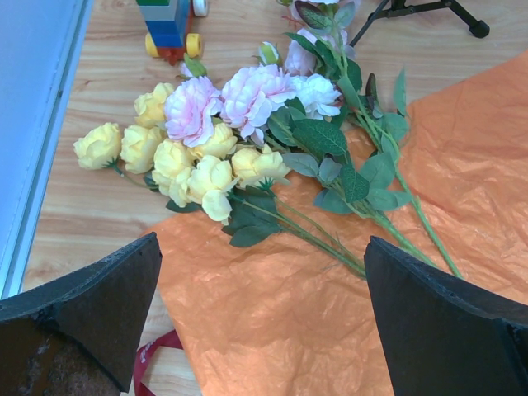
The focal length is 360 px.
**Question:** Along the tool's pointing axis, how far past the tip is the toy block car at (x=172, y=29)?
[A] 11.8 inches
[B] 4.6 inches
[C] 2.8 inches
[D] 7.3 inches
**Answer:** A

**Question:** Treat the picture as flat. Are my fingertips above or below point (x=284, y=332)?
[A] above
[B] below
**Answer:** A

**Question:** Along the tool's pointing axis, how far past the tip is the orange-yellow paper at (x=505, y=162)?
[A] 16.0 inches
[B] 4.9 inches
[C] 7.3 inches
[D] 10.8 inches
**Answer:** C

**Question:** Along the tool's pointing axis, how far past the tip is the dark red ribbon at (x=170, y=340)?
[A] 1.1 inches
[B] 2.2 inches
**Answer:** A

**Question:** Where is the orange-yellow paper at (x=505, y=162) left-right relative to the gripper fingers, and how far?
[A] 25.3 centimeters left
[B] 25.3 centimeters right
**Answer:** B

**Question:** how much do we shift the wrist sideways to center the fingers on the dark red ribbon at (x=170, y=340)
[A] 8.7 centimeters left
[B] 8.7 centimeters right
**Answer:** A

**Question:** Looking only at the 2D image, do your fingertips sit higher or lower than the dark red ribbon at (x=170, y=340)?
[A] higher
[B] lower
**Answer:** A

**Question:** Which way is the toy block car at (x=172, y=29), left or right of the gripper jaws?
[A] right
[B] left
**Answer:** B

